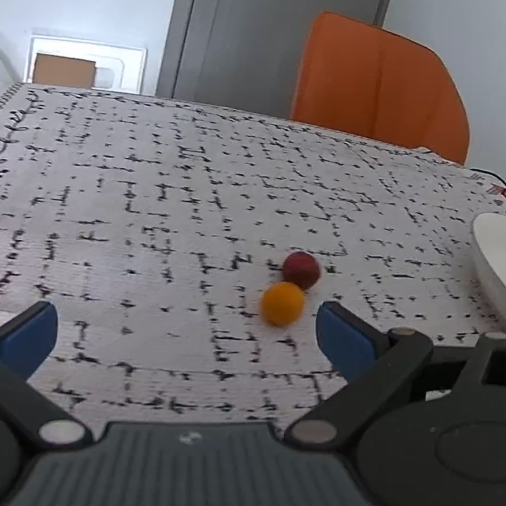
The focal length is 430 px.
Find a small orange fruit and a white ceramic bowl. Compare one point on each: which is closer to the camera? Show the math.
Small orange fruit: at (284, 299), depth ~ 22.4 cm
White ceramic bowl: at (505, 242), depth ~ 33.9 cm
Comparison: 22.4 < 33.9
Closer: small orange fruit
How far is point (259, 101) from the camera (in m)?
1.782
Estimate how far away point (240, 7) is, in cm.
157.2
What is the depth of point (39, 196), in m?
0.282
